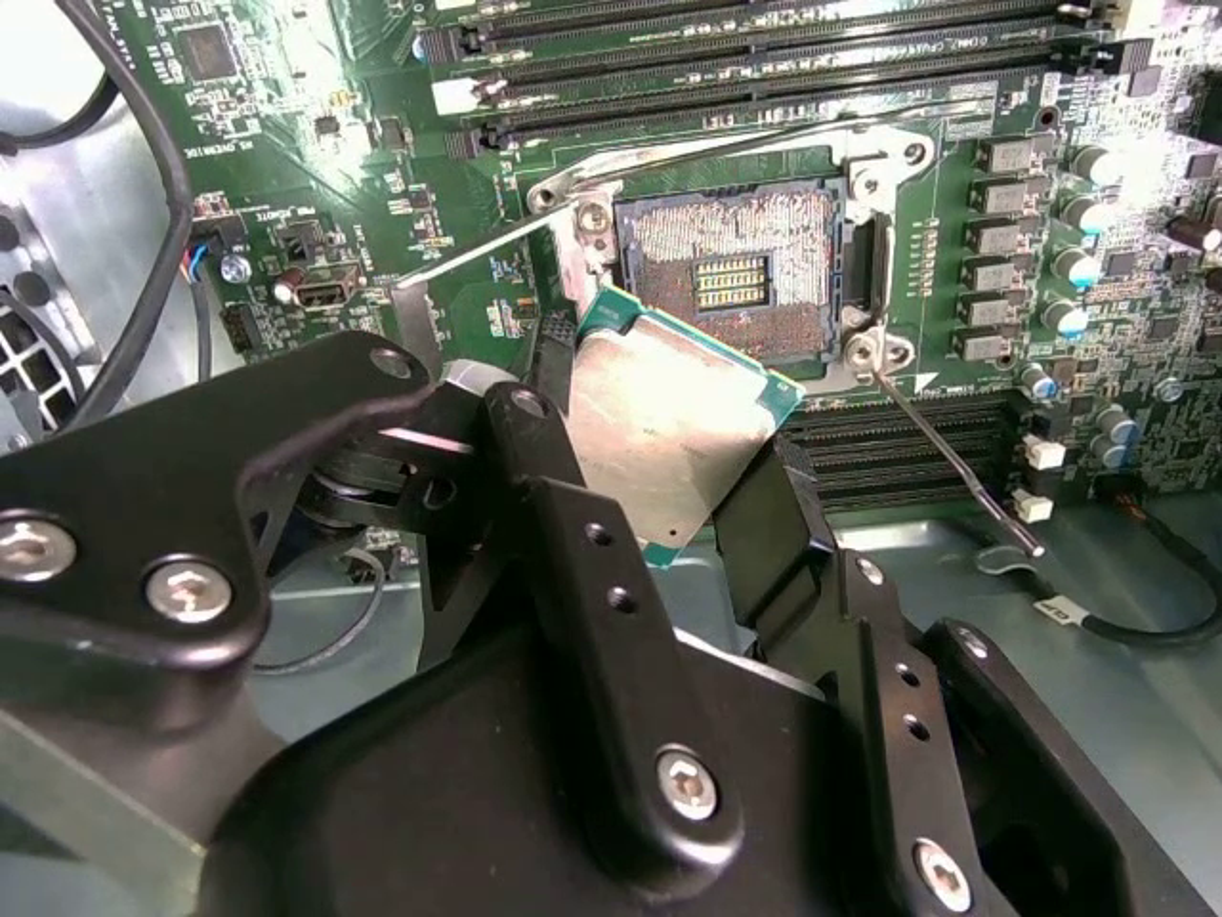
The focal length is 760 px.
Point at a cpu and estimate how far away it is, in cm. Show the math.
Location: (659, 402)
Opposite edges: (572, 379), (740, 474)
Size in pixels = sqrt((740 - 572)**2 + (474 - 379)**2) = 193 px
True size ~ 4.0 cm
Distance from the camera = focal length * true size / size in pixels = 760 * 4.0 / 193 = 15.8 cm
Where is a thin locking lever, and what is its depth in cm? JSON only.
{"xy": [978, 491], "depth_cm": 22.9}
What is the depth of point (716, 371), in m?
0.145
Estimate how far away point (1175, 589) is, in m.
0.216
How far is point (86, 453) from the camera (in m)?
0.071
